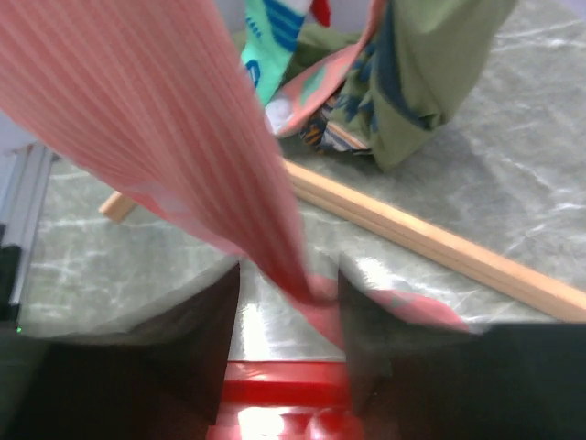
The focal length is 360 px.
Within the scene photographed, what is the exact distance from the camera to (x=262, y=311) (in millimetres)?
323

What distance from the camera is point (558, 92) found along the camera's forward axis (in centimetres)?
36.3

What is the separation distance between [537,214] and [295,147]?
247mm

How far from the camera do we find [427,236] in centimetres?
28.3

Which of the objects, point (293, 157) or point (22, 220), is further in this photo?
point (22, 220)

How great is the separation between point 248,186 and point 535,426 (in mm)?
100

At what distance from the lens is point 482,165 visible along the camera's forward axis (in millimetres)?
341

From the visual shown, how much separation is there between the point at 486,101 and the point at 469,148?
0.068 m

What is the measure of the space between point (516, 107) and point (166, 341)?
0.414 metres

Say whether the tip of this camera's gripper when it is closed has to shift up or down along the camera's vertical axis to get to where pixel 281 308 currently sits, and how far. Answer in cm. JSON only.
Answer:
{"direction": "down", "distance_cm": 6.2}

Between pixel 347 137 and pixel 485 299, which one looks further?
pixel 347 137

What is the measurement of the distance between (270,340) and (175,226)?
174mm

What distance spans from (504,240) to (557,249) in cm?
3.8

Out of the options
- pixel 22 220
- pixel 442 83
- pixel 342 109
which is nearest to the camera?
pixel 442 83

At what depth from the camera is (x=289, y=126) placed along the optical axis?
15.04 inches

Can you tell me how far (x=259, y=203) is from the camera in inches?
4.85

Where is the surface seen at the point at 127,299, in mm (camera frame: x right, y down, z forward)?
(-176, 83, 366)

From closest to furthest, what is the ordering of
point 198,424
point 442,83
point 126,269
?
point 198,424 < point 442,83 < point 126,269

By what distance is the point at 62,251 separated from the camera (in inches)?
16.78

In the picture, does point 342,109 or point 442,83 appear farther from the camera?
point 342,109

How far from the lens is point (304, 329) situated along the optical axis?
0.999 feet

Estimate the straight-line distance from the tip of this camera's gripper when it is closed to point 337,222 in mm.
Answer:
205

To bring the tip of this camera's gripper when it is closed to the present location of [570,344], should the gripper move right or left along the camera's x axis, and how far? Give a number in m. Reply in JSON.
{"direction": "right", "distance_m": 0.030}

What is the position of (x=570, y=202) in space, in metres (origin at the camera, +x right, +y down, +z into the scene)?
(0.230, -0.014, 0.302)

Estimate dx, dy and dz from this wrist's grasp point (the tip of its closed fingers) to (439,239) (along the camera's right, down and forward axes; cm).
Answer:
(11.3, -0.2, 13.0)

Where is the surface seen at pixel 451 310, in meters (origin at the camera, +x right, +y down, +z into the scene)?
(0.118, 0.071, 0.277)

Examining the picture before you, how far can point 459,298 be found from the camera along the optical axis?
285 mm
